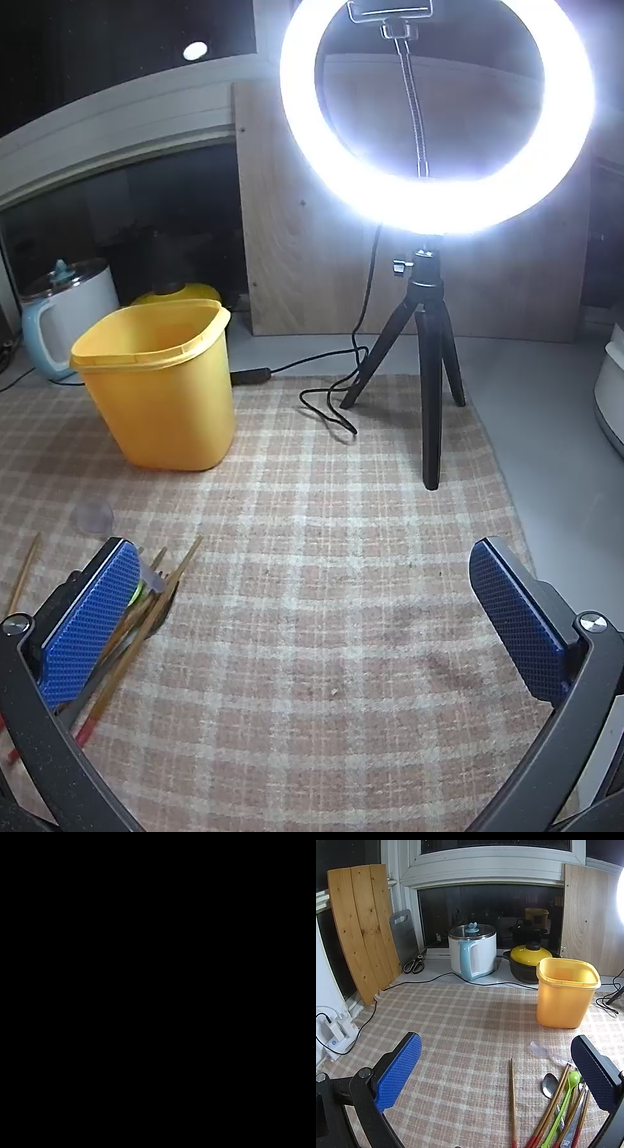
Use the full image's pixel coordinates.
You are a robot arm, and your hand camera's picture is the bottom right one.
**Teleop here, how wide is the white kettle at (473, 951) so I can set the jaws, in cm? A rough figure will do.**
About 16 cm.

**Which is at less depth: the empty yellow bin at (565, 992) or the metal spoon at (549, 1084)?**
The metal spoon.

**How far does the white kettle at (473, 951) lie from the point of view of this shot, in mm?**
About 554 mm.

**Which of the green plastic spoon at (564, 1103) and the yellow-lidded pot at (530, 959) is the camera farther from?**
The yellow-lidded pot.

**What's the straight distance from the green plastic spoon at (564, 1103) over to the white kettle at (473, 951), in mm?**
About 474 mm.

